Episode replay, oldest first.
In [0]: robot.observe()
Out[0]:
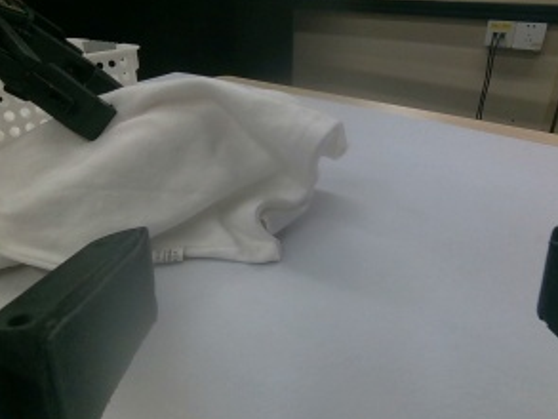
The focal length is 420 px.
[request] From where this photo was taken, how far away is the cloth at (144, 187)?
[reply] Maybe 24.3 centimetres.
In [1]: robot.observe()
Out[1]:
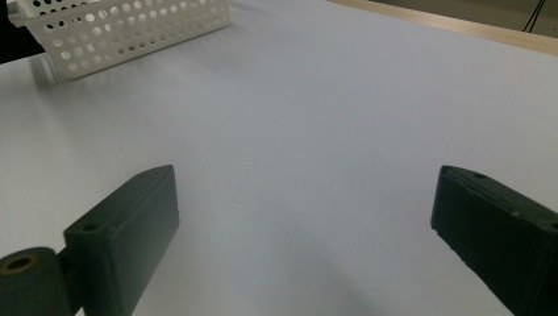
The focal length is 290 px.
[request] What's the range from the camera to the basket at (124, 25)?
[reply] Looks like 34.7 centimetres.
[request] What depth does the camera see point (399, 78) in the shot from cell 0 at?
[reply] I'd estimate 149.5 centimetres.
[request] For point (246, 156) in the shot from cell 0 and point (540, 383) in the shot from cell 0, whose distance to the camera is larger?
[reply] That's point (246, 156) in the shot from cell 0.
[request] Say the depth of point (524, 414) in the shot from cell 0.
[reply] It's roughly 15.3 centimetres from the lens.
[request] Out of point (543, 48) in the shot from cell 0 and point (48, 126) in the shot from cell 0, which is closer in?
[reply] Point (48, 126) in the shot from cell 0 is the nearer one.
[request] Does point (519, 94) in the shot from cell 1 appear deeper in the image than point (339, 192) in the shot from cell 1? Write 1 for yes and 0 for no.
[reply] 1
